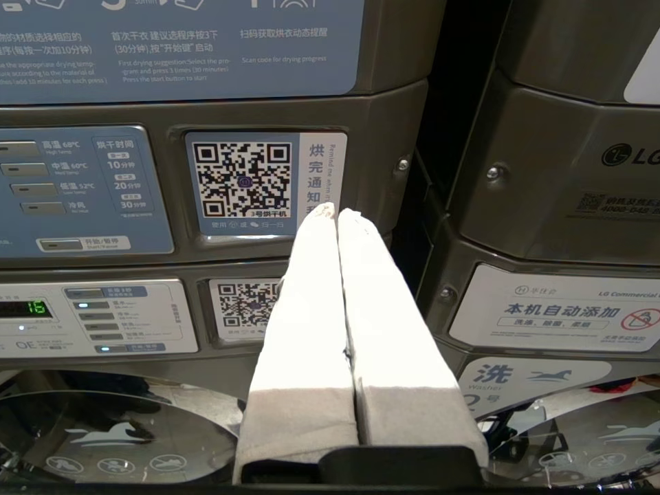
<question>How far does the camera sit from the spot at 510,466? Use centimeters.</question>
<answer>About 70.6 centimeters.</answer>
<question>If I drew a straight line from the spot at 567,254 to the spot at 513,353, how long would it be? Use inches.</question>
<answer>~5.6 inches</answer>
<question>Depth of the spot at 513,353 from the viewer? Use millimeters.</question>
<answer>Depth: 463 millimeters.</answer>
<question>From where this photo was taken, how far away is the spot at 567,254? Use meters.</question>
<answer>I'd estimate 0.363 meters.</answer>
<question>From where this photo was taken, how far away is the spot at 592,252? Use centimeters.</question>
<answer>It's about 36.2 centimeters away.</answer>
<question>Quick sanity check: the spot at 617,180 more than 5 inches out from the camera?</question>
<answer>Yes.</answer>
